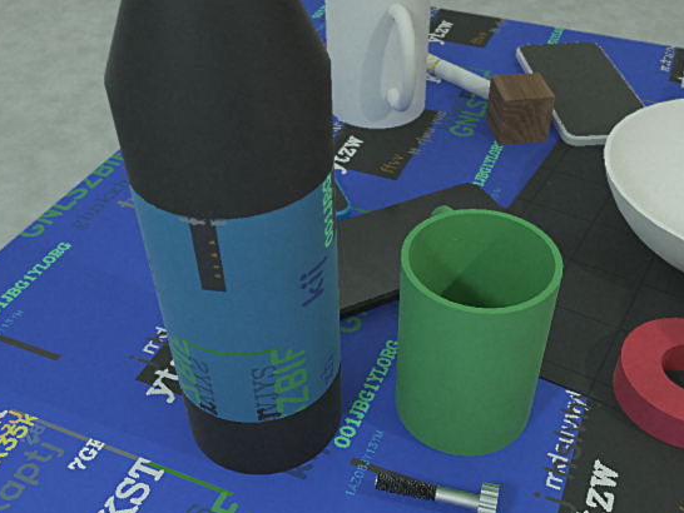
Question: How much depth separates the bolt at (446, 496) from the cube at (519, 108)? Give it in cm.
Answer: 21.8

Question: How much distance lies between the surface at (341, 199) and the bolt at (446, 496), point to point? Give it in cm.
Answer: 23.0

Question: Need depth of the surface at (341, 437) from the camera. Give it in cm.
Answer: 37.2

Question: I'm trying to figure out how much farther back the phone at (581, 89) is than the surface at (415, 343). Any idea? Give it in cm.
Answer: 27.9

